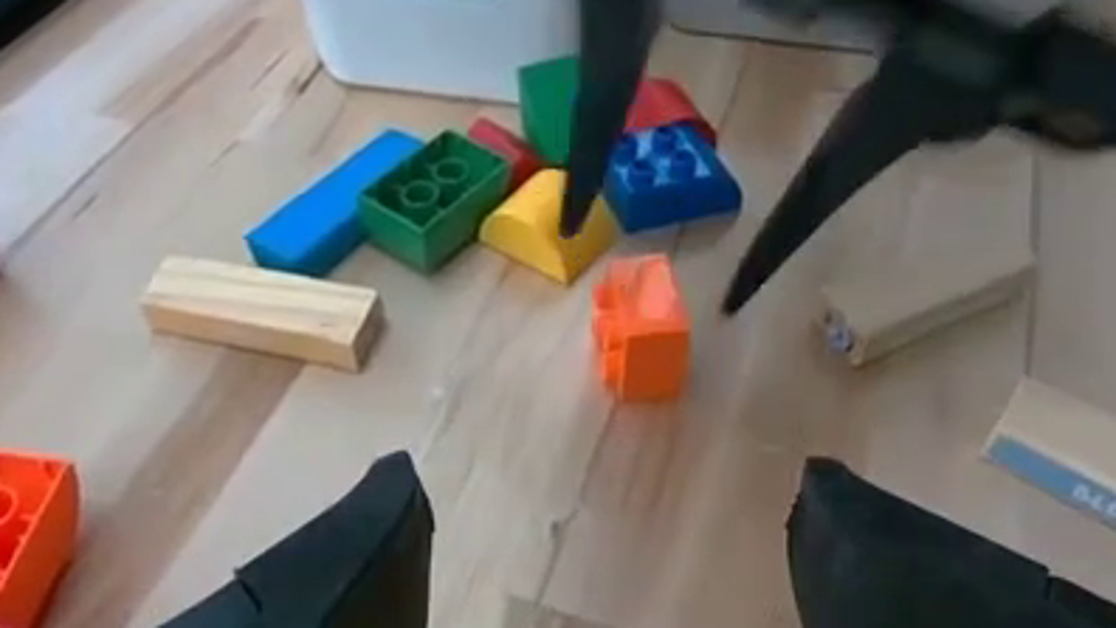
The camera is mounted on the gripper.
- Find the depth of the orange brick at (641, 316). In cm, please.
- 27.1 cm
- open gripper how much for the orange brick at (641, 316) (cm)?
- 3.0 cm
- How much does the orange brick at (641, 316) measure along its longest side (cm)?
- 4.5 cm
